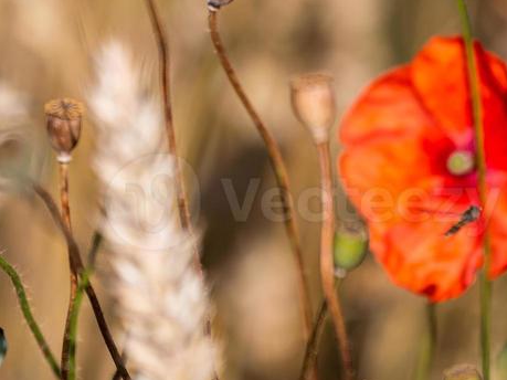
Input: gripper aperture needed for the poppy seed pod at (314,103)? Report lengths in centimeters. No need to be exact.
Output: The poppy seed pod at (314,103): about 1 centimeter.
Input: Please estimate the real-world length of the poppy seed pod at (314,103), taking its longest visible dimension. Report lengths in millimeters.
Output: About 17 millimeters.
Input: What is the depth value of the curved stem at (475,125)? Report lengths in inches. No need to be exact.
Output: It's 17 inches away.
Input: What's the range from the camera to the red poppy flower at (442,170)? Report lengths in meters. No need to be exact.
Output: About 0.48 meters.
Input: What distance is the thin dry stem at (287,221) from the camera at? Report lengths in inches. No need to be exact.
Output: About 17 inches from the camera.
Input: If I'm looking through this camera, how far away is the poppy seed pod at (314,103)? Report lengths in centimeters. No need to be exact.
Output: Depth: 43 centimeters.
